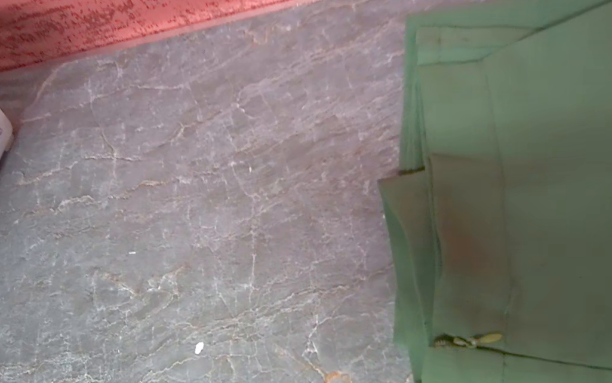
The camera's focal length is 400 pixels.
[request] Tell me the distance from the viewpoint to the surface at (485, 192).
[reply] 9 inches
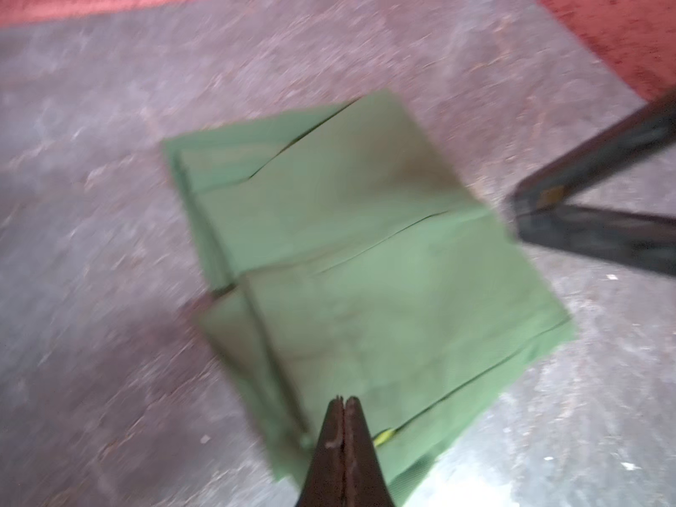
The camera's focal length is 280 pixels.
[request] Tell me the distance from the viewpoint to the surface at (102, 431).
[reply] 6 inches
